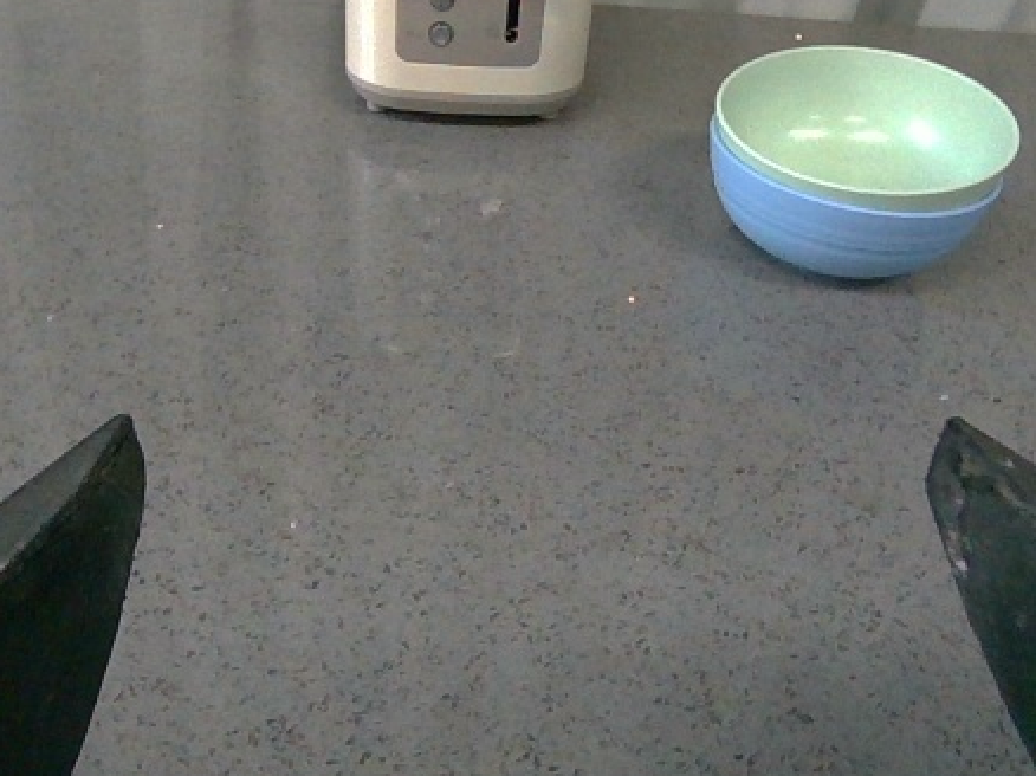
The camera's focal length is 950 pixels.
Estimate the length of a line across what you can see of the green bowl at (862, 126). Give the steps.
Real size: about 13.2 cm
Edge pixels: (717, 97), (1014, 156)
Size in the image = sqrt((1014 - 717)^2 + (156 - 97)^2) = 303 px
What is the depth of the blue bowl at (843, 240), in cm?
41.0
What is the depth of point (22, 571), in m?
0.075
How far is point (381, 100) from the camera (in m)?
0.570
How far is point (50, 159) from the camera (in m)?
0.531
